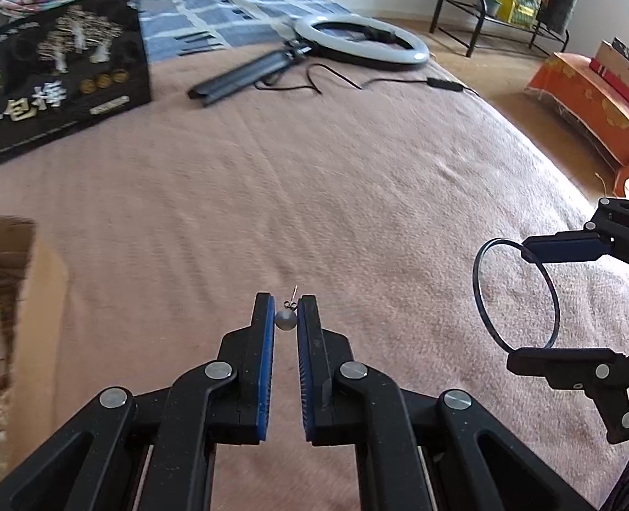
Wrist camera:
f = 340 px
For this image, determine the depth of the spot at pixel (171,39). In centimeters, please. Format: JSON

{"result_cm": 48.2}

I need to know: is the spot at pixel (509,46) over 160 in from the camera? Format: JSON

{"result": false}

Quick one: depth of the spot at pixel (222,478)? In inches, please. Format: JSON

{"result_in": 6.5}

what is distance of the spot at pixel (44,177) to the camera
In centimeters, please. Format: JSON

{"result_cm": 25.8}

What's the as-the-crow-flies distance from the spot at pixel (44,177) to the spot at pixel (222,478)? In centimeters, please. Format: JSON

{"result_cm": 31.9}

